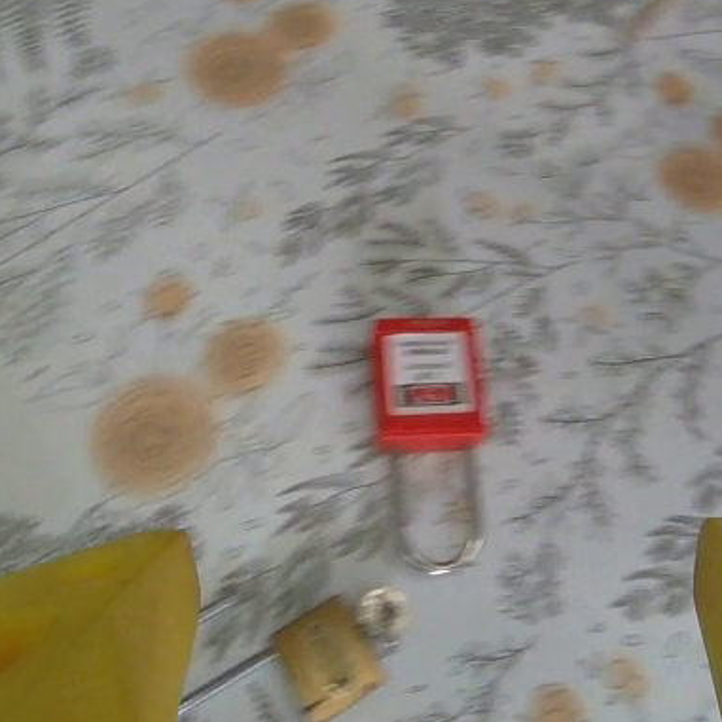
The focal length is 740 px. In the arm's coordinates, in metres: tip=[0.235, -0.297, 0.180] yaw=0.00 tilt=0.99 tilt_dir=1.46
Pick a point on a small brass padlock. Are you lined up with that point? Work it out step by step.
Small brass padlock: at (326, 650)
Spot straight below the gripper: (365, 652)
Error right in the image ≈ -0.012 m
Error up in the image ≈ 0.001 m
Image right, in the arm's axes = (cos(yaw), sin(yaw)) = (cos(0.00), sin(0.00)) = (1.000, 0.000)
Image up, in the arm's axes = (-sin(yaw), cos(yaw)) = (0.000, 1.000)
Move = error right × image right + error up × image up = -0.012 × (1.000, 0.000) + 0.001 × (0.000, 1.000) = (-0.012, 0.001) m
New position = tip + move = (0.235, -0.297) + (-0.012, 0.001) = (0.223, -0.296) m
Distance to move = √((-0.012)² + 0.001²) = 0.012 m
Lined up (within 0.02 m)? 0.012 < 0.02, so yes
